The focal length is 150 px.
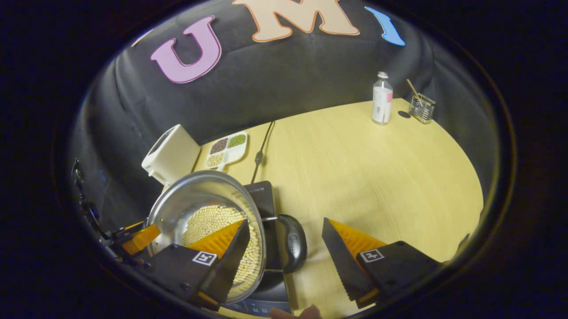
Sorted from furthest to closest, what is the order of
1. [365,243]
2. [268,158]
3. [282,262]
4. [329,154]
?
1. [268,158]
2. [329,154]
3. [282,262]
4. [365,243]

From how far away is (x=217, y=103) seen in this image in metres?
0.437

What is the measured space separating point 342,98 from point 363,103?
9.5 cm

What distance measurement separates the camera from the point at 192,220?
0.234 metres

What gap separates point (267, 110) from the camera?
0.490 m

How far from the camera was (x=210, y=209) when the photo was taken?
0.242 meters

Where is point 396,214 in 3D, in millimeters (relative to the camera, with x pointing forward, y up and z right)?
(190, -112, 212)

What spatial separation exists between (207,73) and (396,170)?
63.3cm

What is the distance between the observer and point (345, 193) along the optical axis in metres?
0.262

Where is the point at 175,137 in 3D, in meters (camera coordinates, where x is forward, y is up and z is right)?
(0.385, 0.104, -0.388)

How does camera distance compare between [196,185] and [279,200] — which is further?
[279,200]

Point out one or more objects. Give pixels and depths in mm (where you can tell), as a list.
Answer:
- wire holder [421,108]
- pot [191,199]: 239 mm
- wooden table [377,173]: 265 mm
- bottle [381,99]: 293 mm

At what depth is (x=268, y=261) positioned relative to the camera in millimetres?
163

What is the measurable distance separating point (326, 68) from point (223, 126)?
18.00 inches

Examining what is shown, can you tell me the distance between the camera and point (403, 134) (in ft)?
0.998

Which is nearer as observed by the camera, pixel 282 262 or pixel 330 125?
pixel 282 262

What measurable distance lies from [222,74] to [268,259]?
56.1cm

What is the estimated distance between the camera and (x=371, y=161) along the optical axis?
0.290 m
